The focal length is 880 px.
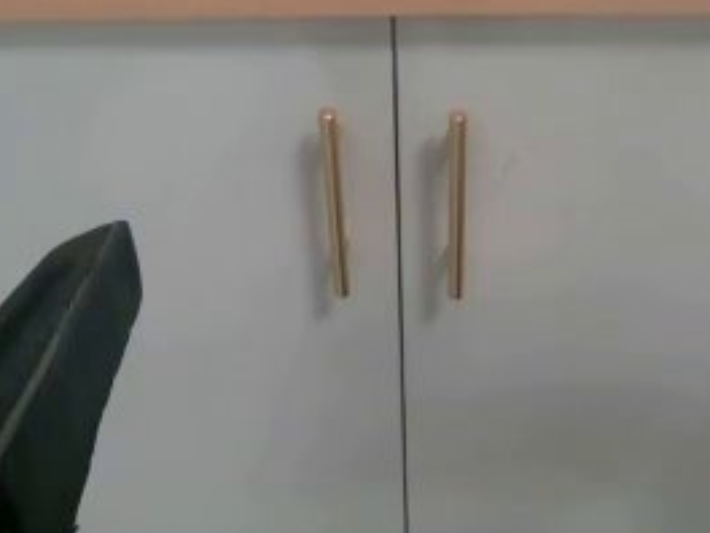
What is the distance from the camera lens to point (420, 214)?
62.5 centimetres

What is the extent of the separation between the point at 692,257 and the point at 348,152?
10.41 inches

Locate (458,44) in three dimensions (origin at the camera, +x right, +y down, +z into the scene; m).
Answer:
(0.064, -0.135, 0.538)

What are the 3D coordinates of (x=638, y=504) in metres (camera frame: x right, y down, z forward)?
(0.276, 0.232, 0.834)

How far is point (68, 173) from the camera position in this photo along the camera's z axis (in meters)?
0.625

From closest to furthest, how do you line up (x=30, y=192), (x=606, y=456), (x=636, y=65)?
(x=636, y=65)
(x=30, y=192)
(x=606, y=456)

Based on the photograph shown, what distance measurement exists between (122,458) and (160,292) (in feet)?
0.741

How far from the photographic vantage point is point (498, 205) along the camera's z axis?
61.7 cm

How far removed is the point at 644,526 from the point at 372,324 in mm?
381

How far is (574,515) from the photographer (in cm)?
85.2

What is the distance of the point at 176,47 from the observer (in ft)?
1.816

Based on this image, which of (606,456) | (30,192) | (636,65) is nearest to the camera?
(636,65)

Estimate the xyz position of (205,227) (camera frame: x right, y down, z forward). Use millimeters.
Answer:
(-108, -28, 649)

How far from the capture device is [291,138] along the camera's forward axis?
0.592 m

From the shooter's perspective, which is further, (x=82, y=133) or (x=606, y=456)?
(x=606, y=456)

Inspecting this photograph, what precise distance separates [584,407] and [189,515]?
1.361 ft

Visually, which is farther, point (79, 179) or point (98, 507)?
point (98, 507)

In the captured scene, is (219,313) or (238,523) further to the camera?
(238,523)

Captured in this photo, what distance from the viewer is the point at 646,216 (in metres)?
0.613

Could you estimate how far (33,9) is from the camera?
539mm

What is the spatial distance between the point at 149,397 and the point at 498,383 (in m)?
0.304

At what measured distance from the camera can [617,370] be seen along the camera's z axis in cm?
71.7

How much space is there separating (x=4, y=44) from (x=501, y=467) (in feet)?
1.784
